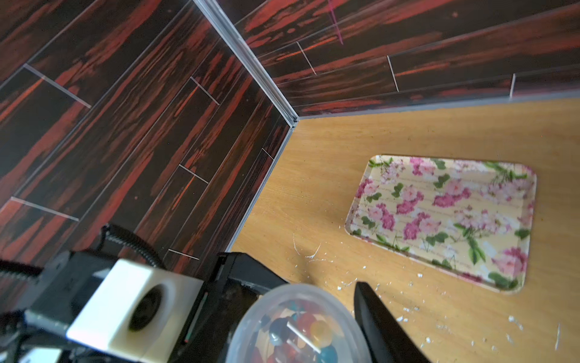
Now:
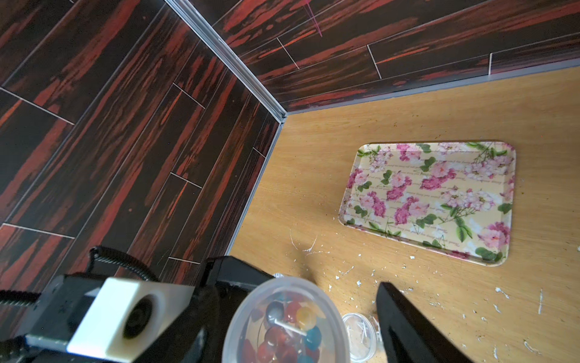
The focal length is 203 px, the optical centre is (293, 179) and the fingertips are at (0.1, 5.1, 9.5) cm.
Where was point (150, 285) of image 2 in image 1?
[163, 274]
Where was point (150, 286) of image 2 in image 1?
[162, 275]
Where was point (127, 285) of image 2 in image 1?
[140, 270]
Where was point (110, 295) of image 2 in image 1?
[119, 279]
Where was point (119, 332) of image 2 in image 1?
[125, 323]
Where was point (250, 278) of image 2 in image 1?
[263, 280]
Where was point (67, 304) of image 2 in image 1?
[72, 283]
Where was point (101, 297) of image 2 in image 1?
[110, 280]
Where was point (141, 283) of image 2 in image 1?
[153, 271]
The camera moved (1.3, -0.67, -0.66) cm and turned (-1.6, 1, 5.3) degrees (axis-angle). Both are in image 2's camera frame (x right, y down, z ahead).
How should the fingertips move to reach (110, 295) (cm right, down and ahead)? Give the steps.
In image 1: (119, 279)
Lens distortion: small
Corrected for the turn = (119, 279) rotated by (1.6, -1, -5.3) degrees = (125, 289)
Disparity in x = 125 - 110 = 15 px
Pixels from centre = 125 - 293 = -168 px
Depth = (focal length * move right - pixels from centre * move ahead) / disparity = (203 * 1.3 - (-168) * (-0.66)) / 15 = (263.9 - 110.88) / 15 = 153.02 / 15 = 10.2 cm
Right of the camera ~ -9.3 cm
Down from the camera ~ 5.4 cm
From the fingertips = (right, down, depth) - fingertips = (-9.3, 5.4, 10.2) - (0.1, 5.1, 9.5) = (-9.4, 0.3, 0.7) cm
Would closing now pinch that exact spot? no
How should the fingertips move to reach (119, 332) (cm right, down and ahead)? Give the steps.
In image 1: (125, 323)
Lens distortion: small
Corrected for the turn = (125, 323) rotated by (1.6, -1, -5.3) degrees = (136, 331)
Disparity in x = 136 - 119 = 17 px
Pixels from centre = 136 - 293 = -157 px
Depth = (focal length * move right - pixels from centre * move ahead) / disparity = (203 * 1.3 - (-157) * (-0.66)) / 17 = (263.9 - 103.62) / 17 = 160.28 / 17 = 9.4 cm
Right of the camera ~ -8.1 cm
Down from the camera ~ 6.6 cm
From the fingertips = (right, down, depth) - fingertips = (-8.1, 6.6, 9.4) - (0.1, 5.1, 9.5) = (-8.2, 1.5, -0.1) cm
Would closing now pinch that exact spot? no
